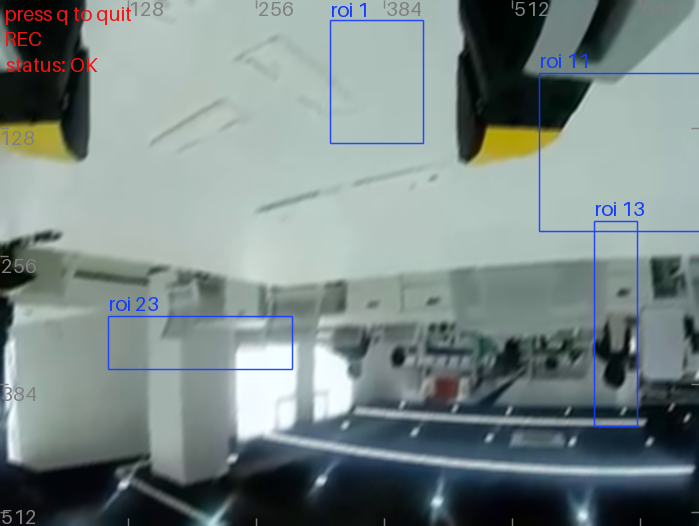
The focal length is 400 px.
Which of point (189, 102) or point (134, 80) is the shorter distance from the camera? Point (134, 80)
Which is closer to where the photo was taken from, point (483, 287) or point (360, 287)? Point (483, 287)
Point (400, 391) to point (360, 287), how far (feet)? About 11.7 ft
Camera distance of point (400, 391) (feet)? About 19.7 ft
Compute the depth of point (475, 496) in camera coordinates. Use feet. About 13.1 ft
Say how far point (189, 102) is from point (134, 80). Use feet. About 0.2 ft
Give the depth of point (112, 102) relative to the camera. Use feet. About 1.0 ft
